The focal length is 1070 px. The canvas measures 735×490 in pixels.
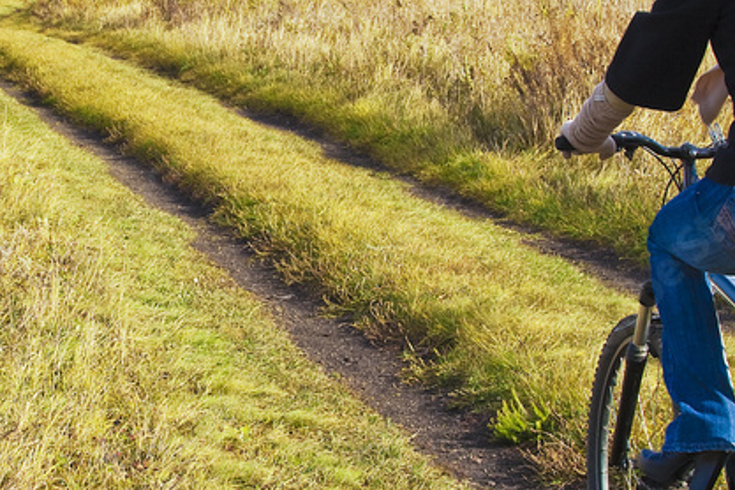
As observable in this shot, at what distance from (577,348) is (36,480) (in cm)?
299

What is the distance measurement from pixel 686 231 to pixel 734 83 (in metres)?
0.46

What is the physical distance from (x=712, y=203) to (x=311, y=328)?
12.7 ft

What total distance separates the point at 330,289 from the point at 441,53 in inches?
252

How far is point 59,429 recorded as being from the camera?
457 cm

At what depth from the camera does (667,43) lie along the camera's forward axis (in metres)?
3.08

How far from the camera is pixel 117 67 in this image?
1613 centimetres

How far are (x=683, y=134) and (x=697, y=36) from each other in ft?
22.1

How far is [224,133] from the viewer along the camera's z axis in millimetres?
11408

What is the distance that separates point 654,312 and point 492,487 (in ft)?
4.40

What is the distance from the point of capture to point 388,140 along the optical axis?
11.2m

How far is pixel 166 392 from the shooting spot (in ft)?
17.5

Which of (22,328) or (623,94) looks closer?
(623,94)

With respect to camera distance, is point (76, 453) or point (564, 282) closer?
point (76, 453)

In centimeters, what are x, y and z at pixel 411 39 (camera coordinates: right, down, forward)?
(53, -258, 1359)

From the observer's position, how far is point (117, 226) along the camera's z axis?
8.43m

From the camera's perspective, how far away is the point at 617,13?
12684 millimetres

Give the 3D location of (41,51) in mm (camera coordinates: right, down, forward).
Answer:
(-5286, -3131, 16871)

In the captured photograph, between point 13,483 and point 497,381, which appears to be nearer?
point 13,483

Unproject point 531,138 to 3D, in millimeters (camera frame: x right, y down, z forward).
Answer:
(1518, -1003, 10290)

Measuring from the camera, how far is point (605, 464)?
415 centimetres

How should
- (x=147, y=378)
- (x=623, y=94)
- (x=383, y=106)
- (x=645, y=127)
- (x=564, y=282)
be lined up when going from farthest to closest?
1. (x=383, y=106)
2. (x=645, y=127)
3. (x=564, y=282)
4. (x=147, y=378)
5. (x=623, y=94)

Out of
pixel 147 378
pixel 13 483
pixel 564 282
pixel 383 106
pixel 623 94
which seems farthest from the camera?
pixel 383 106
